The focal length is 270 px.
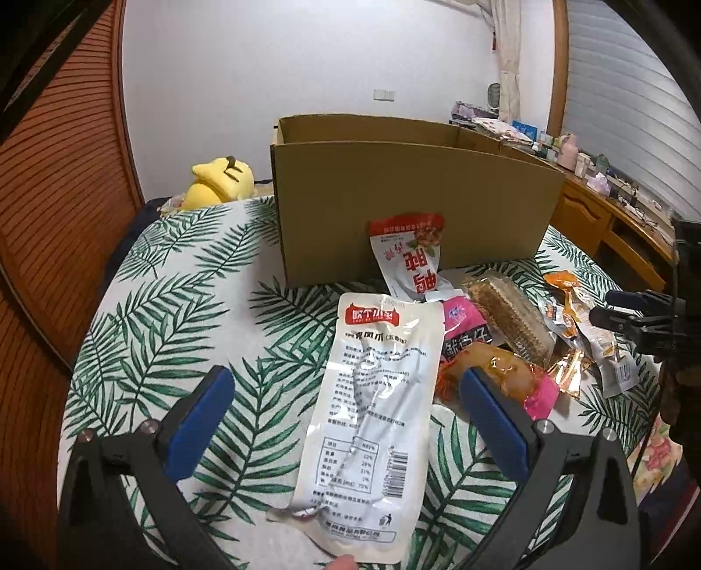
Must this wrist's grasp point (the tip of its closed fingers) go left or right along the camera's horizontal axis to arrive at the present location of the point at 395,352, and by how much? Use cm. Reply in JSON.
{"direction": "right", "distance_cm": 2.9}

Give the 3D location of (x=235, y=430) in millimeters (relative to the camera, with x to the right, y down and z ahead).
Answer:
(-68, 84, 136)

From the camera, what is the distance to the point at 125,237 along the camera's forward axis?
0.675 m

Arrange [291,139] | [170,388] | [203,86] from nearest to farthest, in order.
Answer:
1. [170,388]
2. [291,139]
3. [203,86]

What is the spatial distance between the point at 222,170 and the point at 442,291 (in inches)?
36.11

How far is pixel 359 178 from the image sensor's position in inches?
6.92

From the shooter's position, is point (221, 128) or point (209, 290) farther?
point (221, 128)

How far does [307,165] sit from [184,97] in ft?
6.571

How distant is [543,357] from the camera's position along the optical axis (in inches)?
5.99

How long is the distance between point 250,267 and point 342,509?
8.89 inches

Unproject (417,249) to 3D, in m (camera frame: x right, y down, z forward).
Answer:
(0.057, -0.034, 0.216)

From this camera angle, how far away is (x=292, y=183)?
0.552 ft

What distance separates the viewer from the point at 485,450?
5.02 inches

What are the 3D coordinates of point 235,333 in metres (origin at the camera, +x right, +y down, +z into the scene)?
(-0.087, 0.032, 0.193)

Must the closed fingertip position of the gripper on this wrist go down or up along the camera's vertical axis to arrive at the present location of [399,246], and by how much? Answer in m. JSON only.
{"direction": "up", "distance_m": 0.071}

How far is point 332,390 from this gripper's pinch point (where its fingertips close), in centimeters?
2.8

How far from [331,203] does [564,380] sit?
0.725 feet

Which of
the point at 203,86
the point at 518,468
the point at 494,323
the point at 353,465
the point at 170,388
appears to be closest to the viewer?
the point at 518,468

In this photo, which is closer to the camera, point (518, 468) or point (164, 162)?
point (518, 468)

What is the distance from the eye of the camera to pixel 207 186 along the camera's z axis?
29.19 inches

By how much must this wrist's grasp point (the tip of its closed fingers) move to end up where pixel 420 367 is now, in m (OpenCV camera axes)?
(0.043, 0.011, 0.021)

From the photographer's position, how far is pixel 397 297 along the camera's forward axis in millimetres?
208

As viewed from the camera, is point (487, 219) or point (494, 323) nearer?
point (494, 323)

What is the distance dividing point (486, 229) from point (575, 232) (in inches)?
53.01

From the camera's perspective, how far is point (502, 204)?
0.219 metres

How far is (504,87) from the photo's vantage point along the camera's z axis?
4.381ft

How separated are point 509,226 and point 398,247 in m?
0.138
